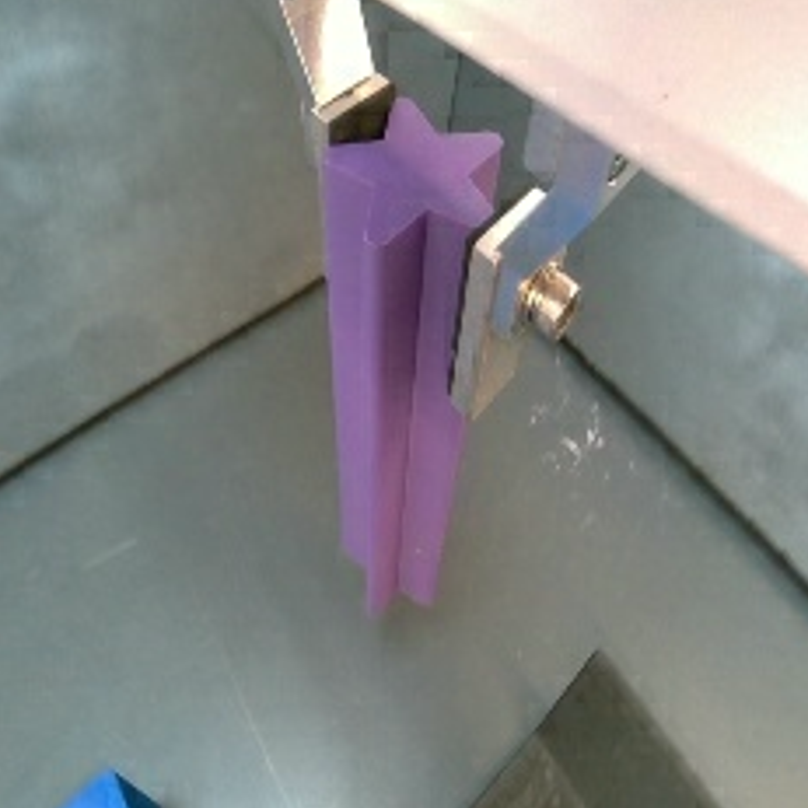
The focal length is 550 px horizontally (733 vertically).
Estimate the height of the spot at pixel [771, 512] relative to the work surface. About 0.7 inches
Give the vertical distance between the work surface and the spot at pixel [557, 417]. About 0.0 inches
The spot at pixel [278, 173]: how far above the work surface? About 2.0 inches
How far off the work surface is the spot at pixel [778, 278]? About 2.8 inches
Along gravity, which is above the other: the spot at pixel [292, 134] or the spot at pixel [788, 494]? The spot at pixel [292, 134]
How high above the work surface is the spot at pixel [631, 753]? About 1.1 inches
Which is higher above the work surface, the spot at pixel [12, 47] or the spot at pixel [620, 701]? The spot at pixel [12, 47]
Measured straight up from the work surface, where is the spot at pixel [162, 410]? About 0.0 inches
